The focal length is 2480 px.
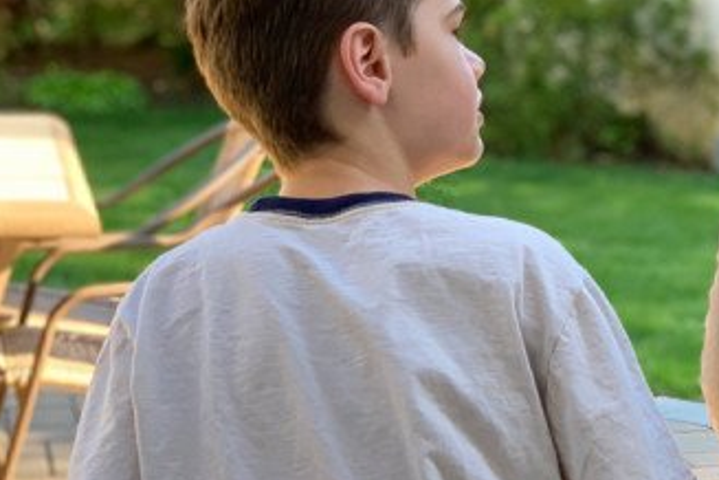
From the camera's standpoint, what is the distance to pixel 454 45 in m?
1.92

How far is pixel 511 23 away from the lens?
13.4m

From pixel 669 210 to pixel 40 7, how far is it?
7983mm

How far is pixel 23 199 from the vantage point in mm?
4168

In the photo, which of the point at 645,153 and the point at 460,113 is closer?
the point at 460,113

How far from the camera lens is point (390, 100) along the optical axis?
1.89 meters

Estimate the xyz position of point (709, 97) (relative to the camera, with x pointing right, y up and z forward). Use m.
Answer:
(1.86, 0.75, 13.08)

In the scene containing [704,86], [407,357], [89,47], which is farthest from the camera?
[89,47]

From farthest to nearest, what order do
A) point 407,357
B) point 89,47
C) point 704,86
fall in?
point 89,47 → point 704,86 → point 407,357

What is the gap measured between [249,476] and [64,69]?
51.8ft

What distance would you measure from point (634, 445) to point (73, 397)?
15.0 ft

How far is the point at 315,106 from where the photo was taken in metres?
1.88

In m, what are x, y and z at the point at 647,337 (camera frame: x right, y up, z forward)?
(0.82, -0.28, 7.04)

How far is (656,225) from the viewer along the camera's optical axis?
991cm

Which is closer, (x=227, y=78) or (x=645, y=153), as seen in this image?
(x=227, y=78)

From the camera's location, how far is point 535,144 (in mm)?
13036

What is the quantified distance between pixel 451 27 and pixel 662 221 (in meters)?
8.27

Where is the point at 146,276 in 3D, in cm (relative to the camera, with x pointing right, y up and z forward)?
(-16, -3, 191)

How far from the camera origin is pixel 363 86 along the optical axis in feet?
6.11

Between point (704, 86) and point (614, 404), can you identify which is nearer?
point (614, 404)

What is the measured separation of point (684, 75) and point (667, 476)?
37.6 feet

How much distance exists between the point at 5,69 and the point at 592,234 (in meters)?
8.58

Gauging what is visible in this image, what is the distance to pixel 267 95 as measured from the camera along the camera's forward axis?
189cm
